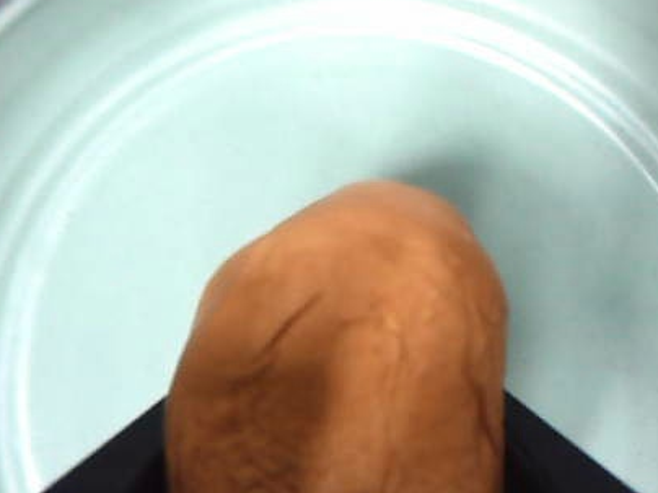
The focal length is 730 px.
* **farther item, the plate located at (41,170) vs the potato located at (339,396):** the plate
* **Euclidean the potato located at (339,396)–the plate located at (41,170):** 0.105 meters
* **greater camera distance (pixel (140,88), pixel (297,309)):** pixel (140,88)
* **sensor-to-pixel (191,191) distance:** 0.162 meters
* **pixel (267,134) depth estimate:** 0.159 meters
* **pixel (194,52) observed depth:** 0.160 meters
